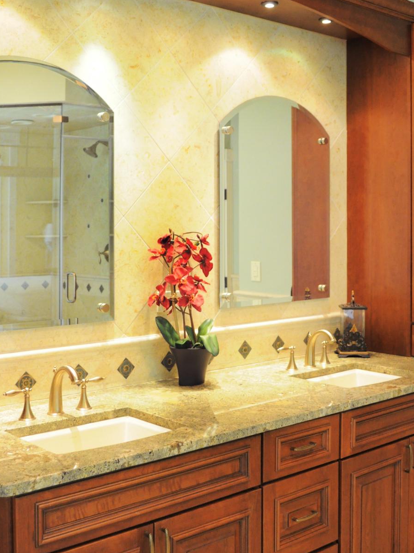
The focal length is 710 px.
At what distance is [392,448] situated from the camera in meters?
2.57

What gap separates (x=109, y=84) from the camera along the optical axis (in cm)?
250

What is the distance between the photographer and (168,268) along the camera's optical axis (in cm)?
269

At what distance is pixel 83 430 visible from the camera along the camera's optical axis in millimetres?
2157

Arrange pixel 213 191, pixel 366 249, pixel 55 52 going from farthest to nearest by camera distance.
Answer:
1. pixel 366 249
2. pixel 213 191
3. pixel 55 52

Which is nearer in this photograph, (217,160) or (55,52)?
(55,52)

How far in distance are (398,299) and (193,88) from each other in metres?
1.34

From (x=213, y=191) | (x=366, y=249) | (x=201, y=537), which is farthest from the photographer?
(x=366, y=249)

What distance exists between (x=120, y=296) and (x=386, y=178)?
4.71 feet

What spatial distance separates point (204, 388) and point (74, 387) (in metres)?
0.46

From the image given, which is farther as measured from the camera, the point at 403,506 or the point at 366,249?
the point at 366,249

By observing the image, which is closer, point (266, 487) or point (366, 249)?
point (266, 487)

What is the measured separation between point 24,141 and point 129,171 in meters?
0.42

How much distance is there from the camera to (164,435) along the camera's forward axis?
197cm

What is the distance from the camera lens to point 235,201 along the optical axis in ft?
9.49

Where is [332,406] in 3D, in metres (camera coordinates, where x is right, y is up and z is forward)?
(0.41, -0.43, 2.31)

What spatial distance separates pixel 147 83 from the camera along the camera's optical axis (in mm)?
2609

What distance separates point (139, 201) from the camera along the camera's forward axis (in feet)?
8.53

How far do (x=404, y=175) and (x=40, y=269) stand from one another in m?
1.74

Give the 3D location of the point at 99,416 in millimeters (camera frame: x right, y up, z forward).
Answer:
(-334, -433, 2179)

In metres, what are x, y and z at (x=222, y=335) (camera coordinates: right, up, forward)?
(0.06, -0.24, 2.88)

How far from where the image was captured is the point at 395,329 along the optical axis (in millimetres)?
3254

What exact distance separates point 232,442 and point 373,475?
74 centimetres
